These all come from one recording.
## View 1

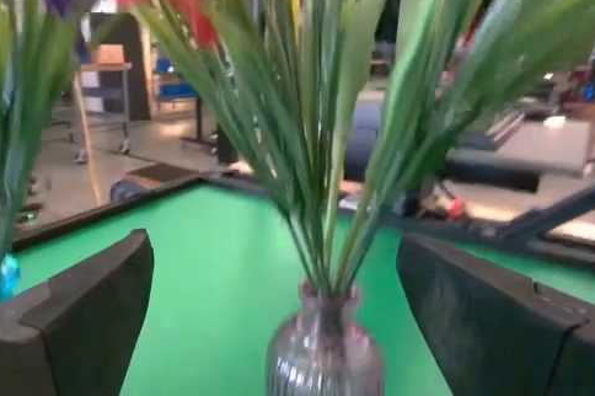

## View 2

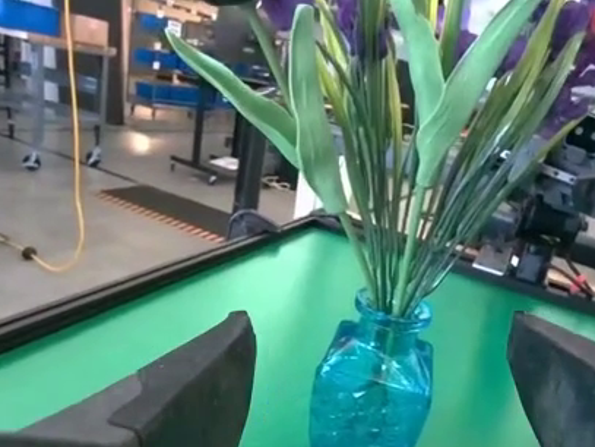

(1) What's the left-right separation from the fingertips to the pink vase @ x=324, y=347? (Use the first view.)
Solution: right by 2.8 centimeters
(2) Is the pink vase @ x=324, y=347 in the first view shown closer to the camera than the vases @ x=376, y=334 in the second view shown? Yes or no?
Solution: yes
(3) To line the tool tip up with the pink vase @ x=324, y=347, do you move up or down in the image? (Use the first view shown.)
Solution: down
